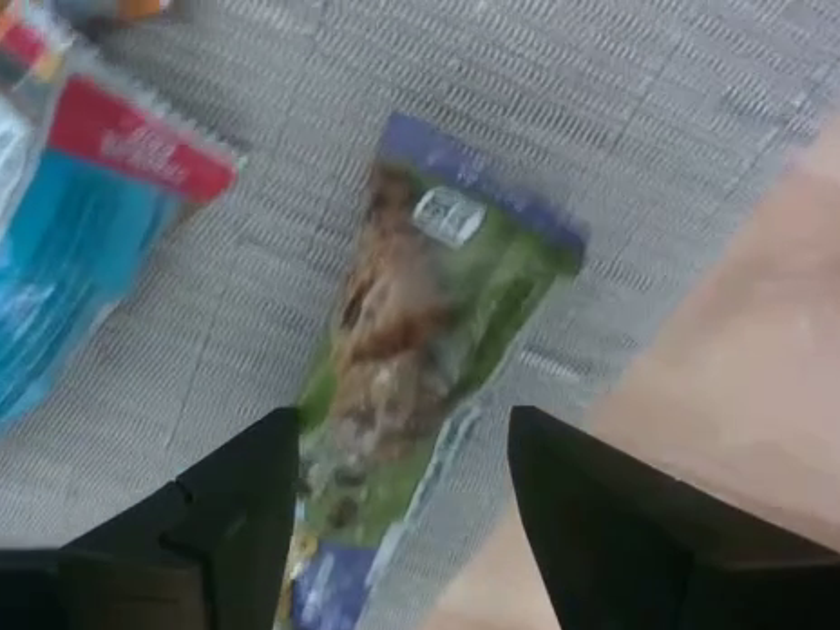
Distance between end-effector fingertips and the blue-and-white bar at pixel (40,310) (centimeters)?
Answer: It measures 7.2 cm.
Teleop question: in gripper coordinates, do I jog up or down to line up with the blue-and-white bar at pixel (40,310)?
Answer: It's up in the gripper's frame.
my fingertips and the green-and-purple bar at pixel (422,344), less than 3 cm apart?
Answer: Yes
